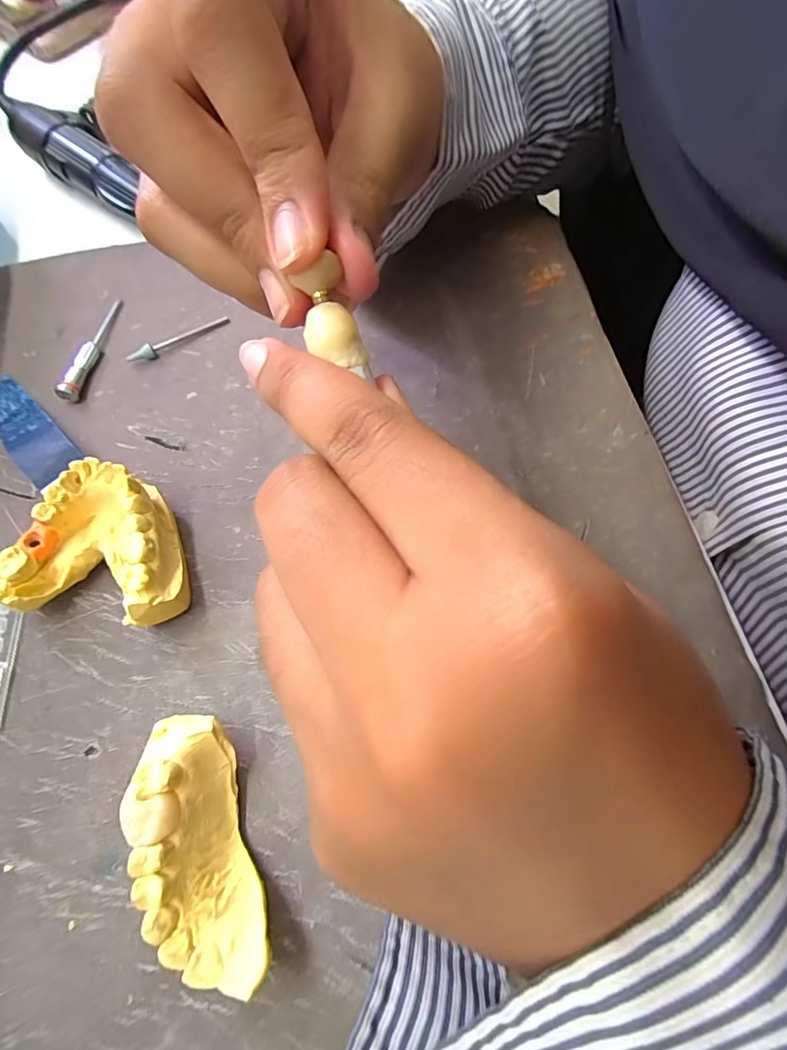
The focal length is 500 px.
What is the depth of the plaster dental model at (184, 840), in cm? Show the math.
Opposite edges: (175, 715), (238, 1001)
Real size across the view ≈ 8.5 cm
Apparent size = √((238 - 175)² + (1001 - 715)²) = 293 px
Distance = focal length · real size / apparent size = 500 · 8.5 / 293 = 14.5 cm
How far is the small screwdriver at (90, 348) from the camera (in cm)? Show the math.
Opposite edges: (122, 301), (60, 399)
Real size across the view ≈ 5.3 cm
Apparent size = √((122 - 60)² + (399 - 301)²) = 116 px
Distance = focal length · real size / apparent size = 500 · 5.3 / 116 = 22.8 cm
